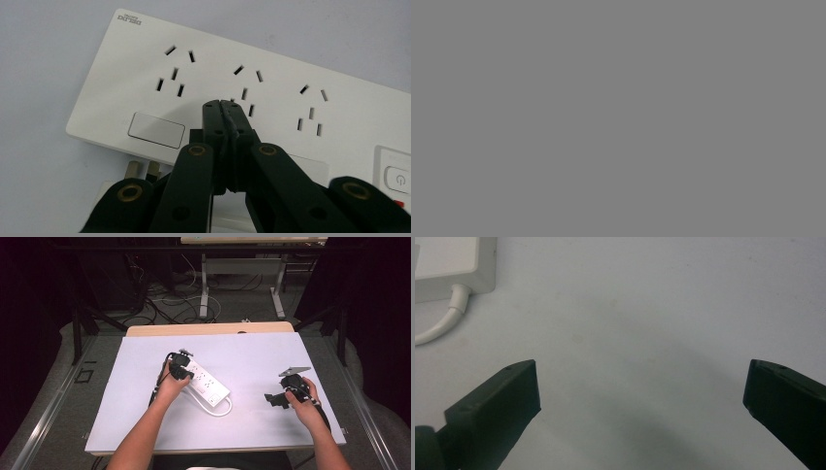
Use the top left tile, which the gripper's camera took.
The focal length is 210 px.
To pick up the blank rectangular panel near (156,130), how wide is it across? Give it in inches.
about 0.5 inches
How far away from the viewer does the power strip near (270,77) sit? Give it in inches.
about 5.3 inches
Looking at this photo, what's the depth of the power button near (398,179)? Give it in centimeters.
about 12.5 centimeters
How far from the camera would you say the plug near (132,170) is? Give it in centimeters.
about 12.9 centimeters
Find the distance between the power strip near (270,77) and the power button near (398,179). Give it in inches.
about 3.8 inches
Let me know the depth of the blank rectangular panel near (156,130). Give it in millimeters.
about 119 millimeters
